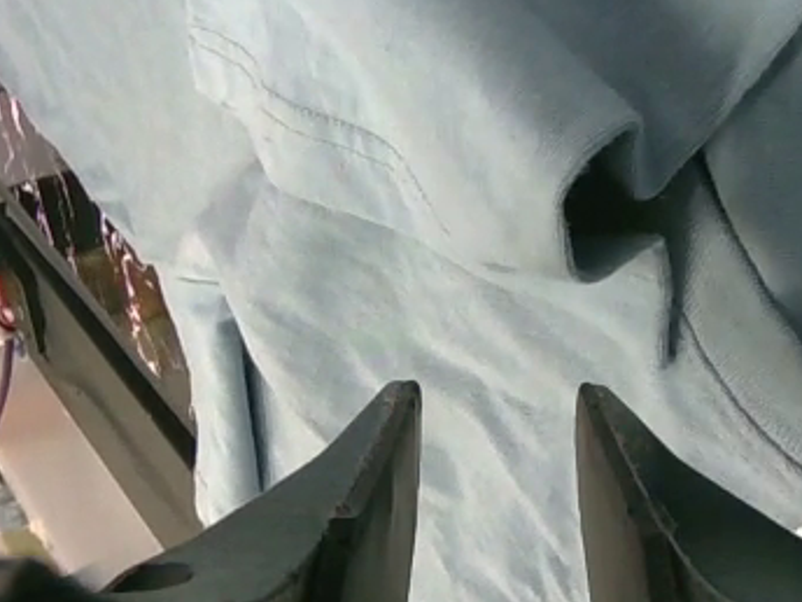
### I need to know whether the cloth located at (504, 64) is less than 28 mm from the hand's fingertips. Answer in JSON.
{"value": false}

